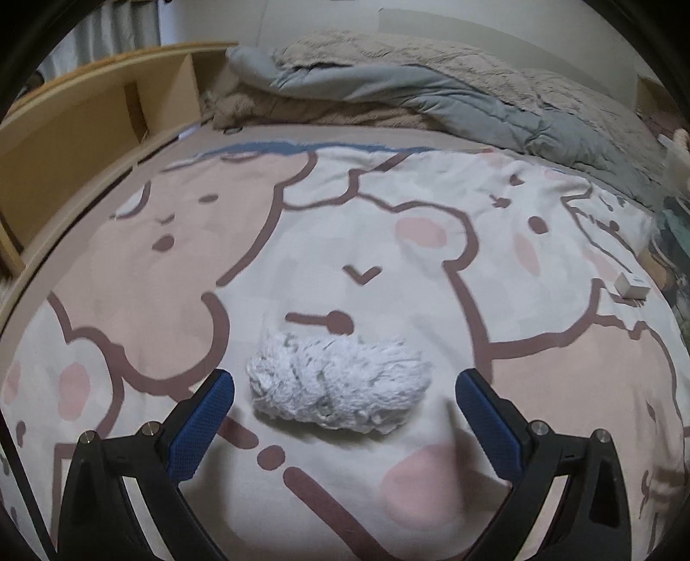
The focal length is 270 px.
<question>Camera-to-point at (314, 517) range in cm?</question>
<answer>Approx. 8.6 centimeters</answer>
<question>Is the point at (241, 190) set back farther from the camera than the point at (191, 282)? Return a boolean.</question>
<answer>True</answer>
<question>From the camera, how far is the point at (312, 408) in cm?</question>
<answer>Approx. 9.9 centimeters</answer>
